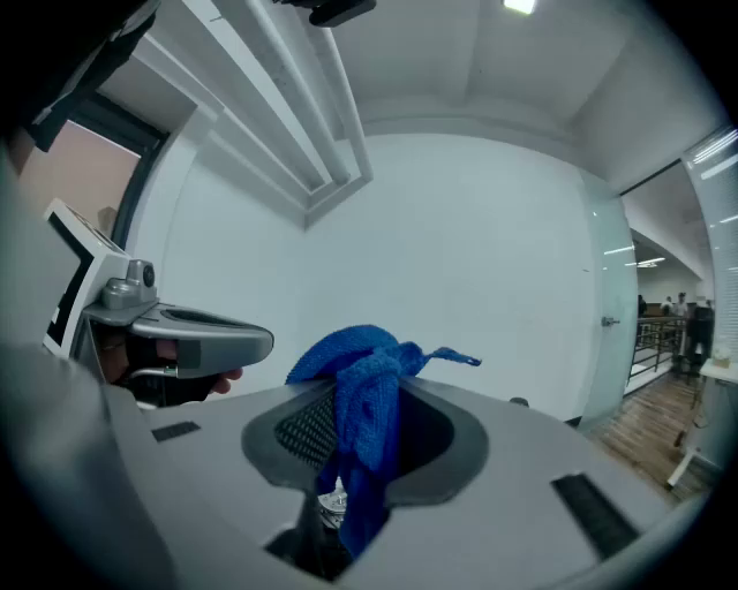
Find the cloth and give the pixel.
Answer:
(346,352)

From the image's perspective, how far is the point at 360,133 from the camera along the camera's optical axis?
2.719ft

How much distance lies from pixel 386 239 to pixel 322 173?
0.823m

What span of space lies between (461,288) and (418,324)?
0.368 meters

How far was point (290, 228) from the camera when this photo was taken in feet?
3.818

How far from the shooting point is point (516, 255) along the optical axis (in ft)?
3.300

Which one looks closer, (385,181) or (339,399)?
(339,399)

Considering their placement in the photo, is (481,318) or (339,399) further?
(481,318)

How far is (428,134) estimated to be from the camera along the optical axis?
1.244 meters

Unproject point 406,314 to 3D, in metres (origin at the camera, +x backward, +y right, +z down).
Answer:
(-1.072, 0.233, 0.140)

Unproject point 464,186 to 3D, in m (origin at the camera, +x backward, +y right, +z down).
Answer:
(-1.122, 0.731, -0.818)

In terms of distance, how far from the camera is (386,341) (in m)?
0.100

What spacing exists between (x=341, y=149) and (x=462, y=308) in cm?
174.3

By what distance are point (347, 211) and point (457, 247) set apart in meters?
0.836

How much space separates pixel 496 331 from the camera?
0.970 meters

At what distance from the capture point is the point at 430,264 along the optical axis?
42.97 inches

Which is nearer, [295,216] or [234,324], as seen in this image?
[234,324]

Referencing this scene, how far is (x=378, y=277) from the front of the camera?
113.2cm
